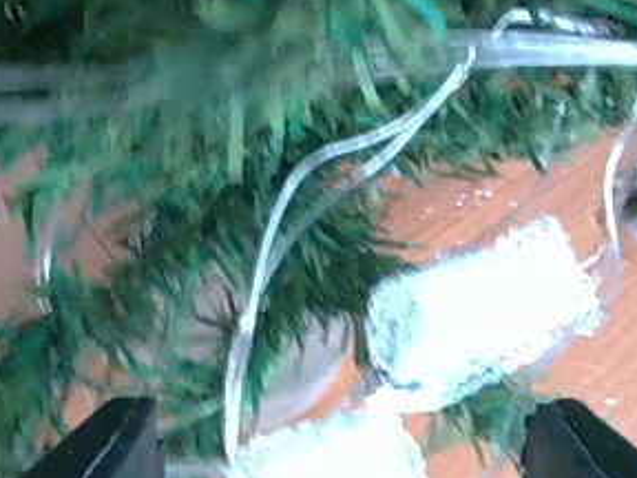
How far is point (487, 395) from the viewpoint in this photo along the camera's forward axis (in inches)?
8.61

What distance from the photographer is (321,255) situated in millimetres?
223

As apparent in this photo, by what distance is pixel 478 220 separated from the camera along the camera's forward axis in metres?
0.414

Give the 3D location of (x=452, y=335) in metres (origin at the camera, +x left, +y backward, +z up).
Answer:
(-0.029, -0.191, -0.020)

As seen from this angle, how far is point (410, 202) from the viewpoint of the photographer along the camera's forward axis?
41.2 centimetres

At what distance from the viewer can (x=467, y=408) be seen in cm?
22.0

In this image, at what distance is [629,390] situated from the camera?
1.273ft

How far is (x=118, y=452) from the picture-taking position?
8.6 cm

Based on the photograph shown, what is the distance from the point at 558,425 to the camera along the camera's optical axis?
0.090 metres

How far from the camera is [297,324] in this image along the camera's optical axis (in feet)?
0.717
